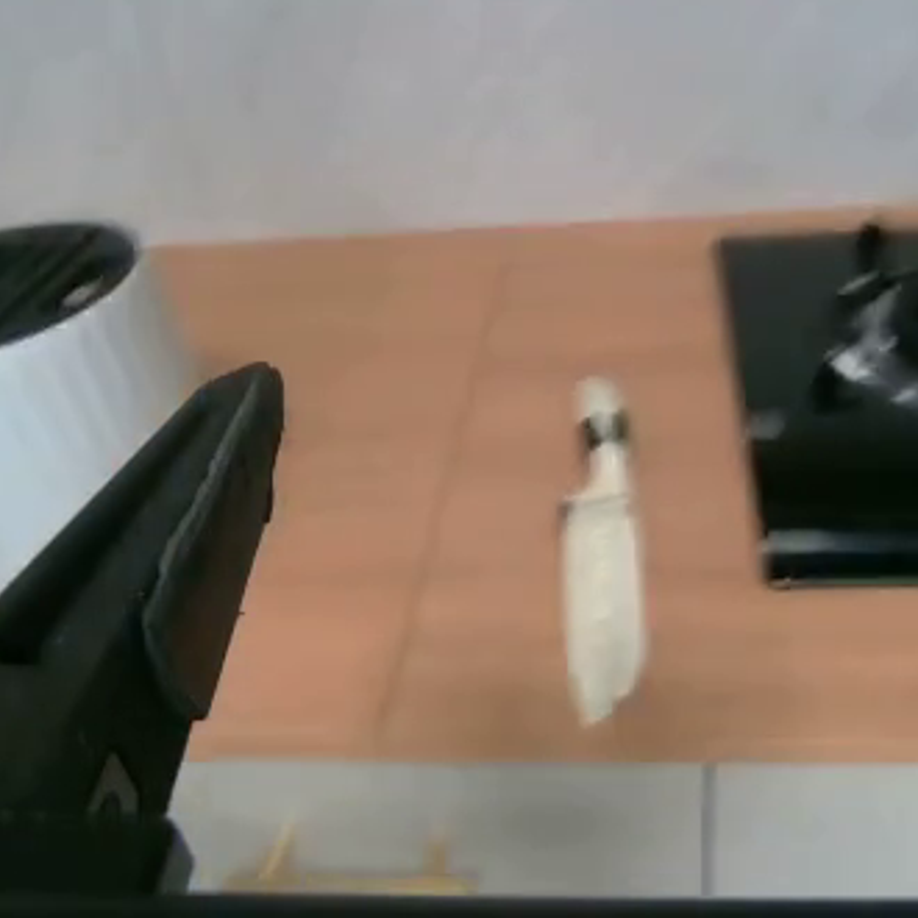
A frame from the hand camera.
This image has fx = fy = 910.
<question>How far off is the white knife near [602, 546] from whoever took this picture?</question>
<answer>48.2 centimeters</answer>
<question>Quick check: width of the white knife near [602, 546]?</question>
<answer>4.1 centimeters</answer>
